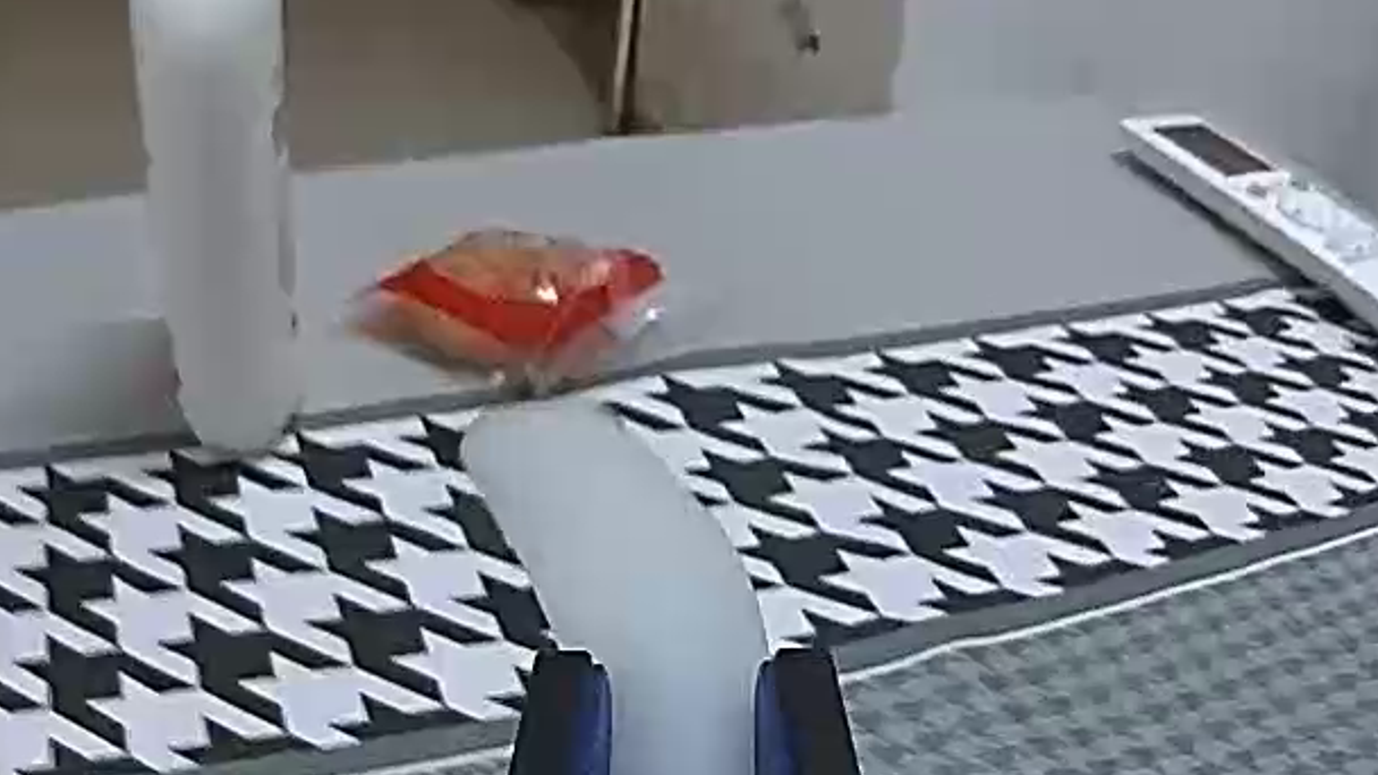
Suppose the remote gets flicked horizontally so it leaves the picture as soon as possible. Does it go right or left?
Right.
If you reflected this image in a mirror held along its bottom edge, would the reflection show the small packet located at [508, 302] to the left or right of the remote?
Left.
